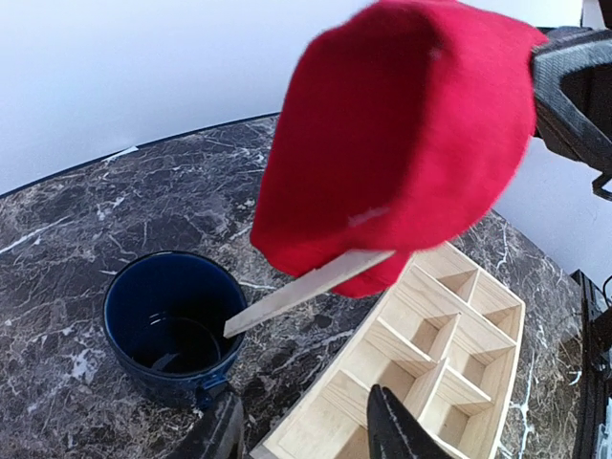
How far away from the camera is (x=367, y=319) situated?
25.5 centimetres

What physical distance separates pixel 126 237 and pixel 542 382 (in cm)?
53.1

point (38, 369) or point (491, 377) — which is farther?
point (491, 377)

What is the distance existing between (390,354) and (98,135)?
1.468ft

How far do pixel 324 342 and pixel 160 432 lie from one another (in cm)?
16.3

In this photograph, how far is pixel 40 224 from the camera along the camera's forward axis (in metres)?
0.277

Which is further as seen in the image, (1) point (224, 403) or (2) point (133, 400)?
(2) point (133, 400)

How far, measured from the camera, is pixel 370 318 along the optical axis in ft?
0.842

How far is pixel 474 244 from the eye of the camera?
489 millimetres

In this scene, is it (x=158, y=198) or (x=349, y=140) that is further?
(x=158, y=198)

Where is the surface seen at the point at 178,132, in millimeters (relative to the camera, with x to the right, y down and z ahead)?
(-194, -160, 493)

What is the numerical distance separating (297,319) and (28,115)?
1.268ft

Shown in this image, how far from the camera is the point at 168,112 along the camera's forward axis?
453 millimetres

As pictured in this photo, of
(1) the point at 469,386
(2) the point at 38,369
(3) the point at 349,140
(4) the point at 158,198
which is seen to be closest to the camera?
(3) the point at 349,140

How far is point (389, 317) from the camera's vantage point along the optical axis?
0.329 m

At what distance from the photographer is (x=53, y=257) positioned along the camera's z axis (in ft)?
0.847

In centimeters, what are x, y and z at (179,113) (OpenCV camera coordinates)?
(-18.6, -18.4, 47.0)

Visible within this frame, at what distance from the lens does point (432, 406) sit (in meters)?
0.265

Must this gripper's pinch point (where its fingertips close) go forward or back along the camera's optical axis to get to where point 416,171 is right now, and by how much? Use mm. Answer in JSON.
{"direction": "back", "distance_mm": 31}

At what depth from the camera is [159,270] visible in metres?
0.208

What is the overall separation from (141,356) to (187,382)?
8.9cm

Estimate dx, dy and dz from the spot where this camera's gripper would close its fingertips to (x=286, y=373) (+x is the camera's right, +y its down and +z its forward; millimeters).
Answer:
(-12, 68, 168)

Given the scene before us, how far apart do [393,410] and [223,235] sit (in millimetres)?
298

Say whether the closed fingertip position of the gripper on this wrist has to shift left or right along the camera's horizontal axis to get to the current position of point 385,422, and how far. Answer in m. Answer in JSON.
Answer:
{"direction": "right", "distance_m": 0.019}

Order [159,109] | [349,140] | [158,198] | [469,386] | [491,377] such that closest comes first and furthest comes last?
[349,140] < [469,386] < [491,377] < [158,198] < [159,109]

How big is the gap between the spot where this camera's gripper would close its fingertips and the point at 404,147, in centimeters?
7.7

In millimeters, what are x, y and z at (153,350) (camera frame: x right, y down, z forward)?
(-113, 93, 229)
